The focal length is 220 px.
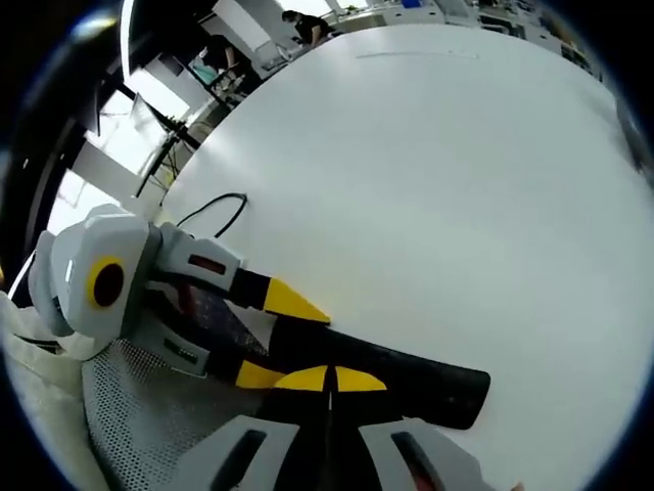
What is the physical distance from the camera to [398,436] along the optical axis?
1.95 inches

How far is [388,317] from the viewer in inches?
5.44

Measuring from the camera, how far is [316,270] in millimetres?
178

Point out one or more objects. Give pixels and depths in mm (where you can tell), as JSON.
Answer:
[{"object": "thin black cable", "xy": [238, 211]}, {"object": "table", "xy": [429, 153], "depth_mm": 169}, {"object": "remote", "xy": [419, 384], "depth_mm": 106}]

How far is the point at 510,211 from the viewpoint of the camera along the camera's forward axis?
4.68 inches

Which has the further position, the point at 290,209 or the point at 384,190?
the point at 290,209

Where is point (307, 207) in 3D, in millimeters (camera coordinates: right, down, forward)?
(-22, -56, 210)

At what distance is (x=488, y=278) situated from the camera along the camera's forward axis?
115mm

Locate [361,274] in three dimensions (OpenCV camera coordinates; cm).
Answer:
(2.4, 0.9, 15.9)

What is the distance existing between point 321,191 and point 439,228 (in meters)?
0.121

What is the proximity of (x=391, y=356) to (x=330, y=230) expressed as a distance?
0.376 ft

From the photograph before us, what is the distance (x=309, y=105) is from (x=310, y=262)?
0.309 meters

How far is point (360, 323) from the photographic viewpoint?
14.5 centimetres

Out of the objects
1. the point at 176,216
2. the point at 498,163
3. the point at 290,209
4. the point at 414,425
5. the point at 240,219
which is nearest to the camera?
the point at 414,425

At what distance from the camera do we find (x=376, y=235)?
0.165 meters

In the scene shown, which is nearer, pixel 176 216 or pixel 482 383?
pixel 482 383

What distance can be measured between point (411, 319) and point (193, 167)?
0.668m

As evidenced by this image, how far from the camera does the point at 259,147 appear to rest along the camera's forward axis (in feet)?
1.057
